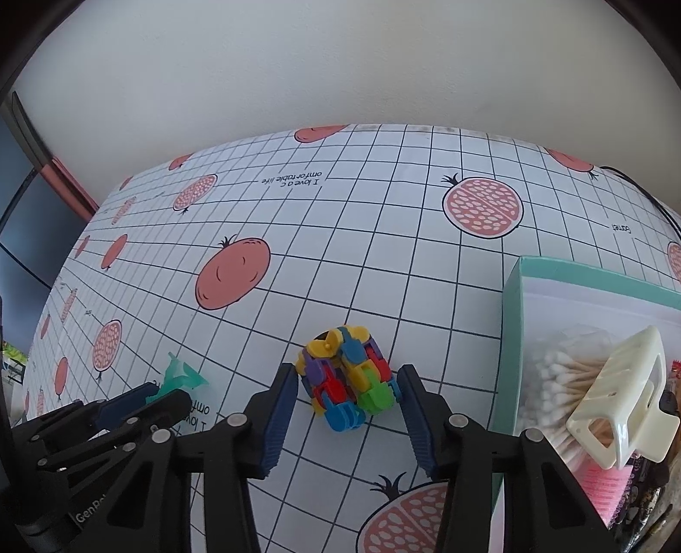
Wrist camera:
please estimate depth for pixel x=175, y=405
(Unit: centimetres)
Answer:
~11.9 cm
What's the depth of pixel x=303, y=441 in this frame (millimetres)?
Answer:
~117 mm
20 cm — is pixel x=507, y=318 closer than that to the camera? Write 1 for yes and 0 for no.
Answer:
1
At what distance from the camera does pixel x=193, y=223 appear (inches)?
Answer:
~10.0 in
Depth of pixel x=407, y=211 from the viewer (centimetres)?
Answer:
~18.5 cm
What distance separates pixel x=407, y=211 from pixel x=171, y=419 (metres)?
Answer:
~0.206 m
